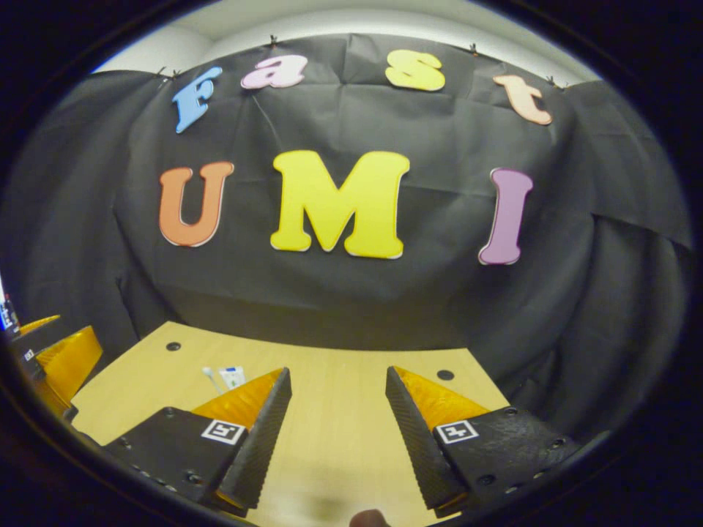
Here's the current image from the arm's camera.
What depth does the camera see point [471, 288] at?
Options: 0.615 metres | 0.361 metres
0.615 metres
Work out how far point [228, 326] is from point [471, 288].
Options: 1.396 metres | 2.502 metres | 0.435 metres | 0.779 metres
0.779 metres
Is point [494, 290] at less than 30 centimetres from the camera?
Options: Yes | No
No
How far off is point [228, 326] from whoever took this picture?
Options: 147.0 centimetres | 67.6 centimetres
67.6 centimetres
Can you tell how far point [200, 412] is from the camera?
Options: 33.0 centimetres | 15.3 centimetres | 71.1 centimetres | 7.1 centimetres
7.1 centimetres
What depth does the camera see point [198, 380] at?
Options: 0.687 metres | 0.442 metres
0.442 metres
